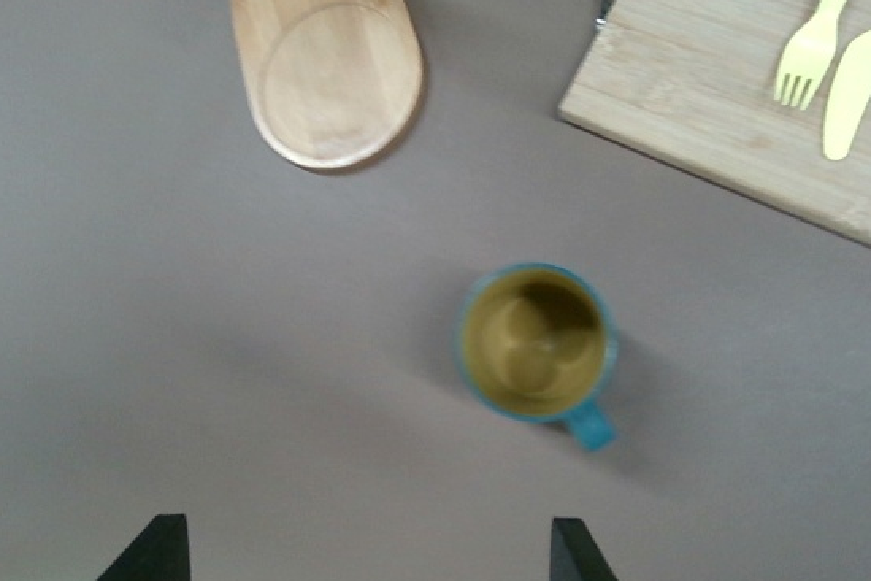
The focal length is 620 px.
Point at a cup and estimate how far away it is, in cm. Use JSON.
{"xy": [535, 329], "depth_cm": 41.1}
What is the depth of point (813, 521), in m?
0.361
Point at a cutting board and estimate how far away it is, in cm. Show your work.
Pixel: (324, 27)
Endpoints: (241, 62), (411, 28)
Size in pixels = √((411 - 241)² + (62 - 28)²) = 173 px
Physical size ≈ 13.8 cm
Distance from the camera = focal length · physical size / size in pixels = 620 · 13.8 / 173 = 49.5 cm
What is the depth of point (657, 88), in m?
0.390
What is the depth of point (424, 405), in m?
0.432
